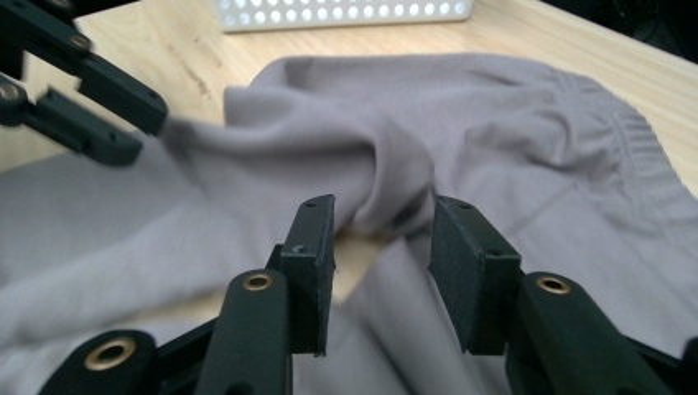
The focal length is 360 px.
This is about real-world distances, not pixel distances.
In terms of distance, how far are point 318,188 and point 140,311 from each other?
104 mm

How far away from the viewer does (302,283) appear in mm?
69

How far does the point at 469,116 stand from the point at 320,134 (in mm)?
118

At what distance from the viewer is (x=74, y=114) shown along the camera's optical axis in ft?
0.49

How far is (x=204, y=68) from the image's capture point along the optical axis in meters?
0.30

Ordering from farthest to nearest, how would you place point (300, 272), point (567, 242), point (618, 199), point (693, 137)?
1. point (693, 137)
2. point (618, 199)
3. point (567, 242)
4. point (300, 272)

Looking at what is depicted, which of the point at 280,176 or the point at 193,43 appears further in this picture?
the point at 193,43

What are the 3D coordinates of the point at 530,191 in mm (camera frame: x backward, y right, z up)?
(-204, 104, 3)

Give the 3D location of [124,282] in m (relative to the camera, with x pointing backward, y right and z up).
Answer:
(-0.174, -0.110, -0.042)

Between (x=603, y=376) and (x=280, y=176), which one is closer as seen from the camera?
(x=603, y=376)

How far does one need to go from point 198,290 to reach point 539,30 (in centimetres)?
35.6

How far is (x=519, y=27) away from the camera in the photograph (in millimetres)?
333

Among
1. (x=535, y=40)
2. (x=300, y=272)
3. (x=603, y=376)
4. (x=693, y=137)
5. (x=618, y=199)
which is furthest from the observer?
(x=535, y=40)

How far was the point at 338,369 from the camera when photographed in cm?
12.9

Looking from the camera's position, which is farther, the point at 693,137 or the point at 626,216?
the point at 693,137

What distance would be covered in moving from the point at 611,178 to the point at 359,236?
0.503ft

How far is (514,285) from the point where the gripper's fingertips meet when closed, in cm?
5.0

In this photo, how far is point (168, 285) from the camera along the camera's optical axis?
172 millimetres

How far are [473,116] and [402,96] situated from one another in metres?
0.05

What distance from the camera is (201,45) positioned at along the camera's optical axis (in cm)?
32.5

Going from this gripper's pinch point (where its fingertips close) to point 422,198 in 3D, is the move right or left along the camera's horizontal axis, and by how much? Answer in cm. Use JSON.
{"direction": "right", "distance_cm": 2.8}

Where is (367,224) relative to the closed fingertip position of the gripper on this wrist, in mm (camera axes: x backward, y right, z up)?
(-66, 1, -7)

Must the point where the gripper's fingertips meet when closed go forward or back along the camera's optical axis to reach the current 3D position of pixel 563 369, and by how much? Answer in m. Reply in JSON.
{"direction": "back", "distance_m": 0.062}

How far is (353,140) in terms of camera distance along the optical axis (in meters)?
0.17

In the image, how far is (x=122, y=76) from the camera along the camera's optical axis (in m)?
0.18

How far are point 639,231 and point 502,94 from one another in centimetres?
11.6

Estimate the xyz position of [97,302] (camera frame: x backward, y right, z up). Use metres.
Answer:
(-0.171, -0.121, -0.050)
